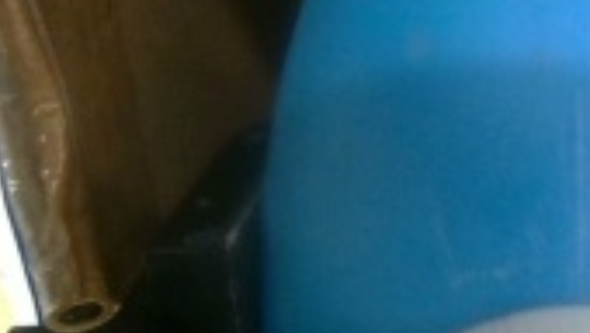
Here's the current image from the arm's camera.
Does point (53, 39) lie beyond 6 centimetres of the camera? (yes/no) yes
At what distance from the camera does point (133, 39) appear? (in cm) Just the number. 10.5
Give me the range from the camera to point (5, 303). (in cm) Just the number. 32.4
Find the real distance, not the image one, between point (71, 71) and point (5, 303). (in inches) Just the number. 10.3
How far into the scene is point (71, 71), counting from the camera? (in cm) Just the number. 8.7
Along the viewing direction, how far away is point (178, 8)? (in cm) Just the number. 10.0
